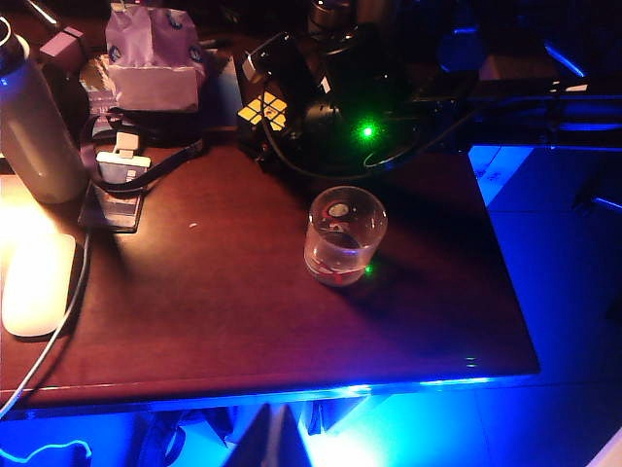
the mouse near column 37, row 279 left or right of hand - left
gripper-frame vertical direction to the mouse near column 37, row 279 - down
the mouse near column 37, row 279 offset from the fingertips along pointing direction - 30.1 cm
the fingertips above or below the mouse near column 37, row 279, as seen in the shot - below
